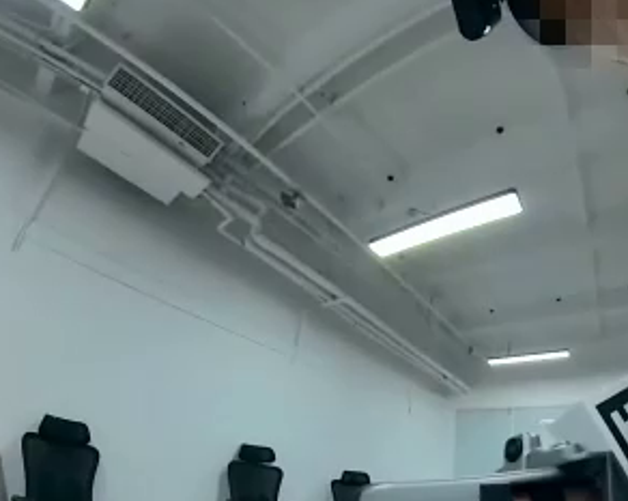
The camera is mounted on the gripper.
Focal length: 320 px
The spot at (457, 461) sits 4.24 m from the camera.
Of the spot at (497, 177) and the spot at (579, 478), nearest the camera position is the spot at (579, 478).
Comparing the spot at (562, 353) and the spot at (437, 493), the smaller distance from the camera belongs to the spot at (437, 493).
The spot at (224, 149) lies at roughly 2.73 m from the camera.
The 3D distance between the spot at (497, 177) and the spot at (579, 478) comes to 3.15 m.
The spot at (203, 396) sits 2.50 m from the camera.
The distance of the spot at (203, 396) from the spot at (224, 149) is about 2.03 m.
